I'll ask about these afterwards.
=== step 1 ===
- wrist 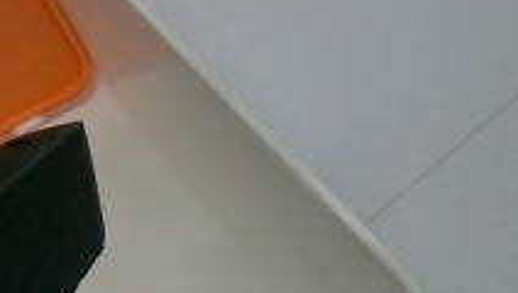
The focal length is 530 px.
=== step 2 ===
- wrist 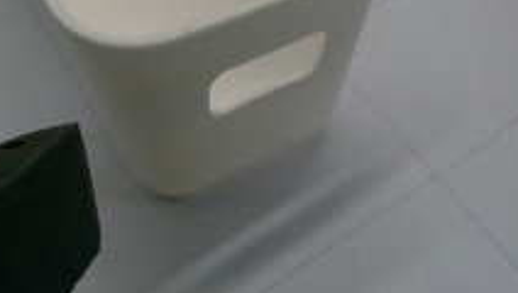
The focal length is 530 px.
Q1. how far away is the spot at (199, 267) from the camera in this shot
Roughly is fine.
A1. 0.20 metres

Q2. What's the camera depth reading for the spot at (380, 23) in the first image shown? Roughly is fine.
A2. 0.30 metres

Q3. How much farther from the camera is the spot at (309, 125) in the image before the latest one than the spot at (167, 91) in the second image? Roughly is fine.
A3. 0.11 metres

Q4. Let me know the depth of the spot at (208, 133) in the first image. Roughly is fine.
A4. 0.18 metres

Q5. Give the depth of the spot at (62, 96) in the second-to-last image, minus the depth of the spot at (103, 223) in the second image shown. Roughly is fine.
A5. 0.05 metres

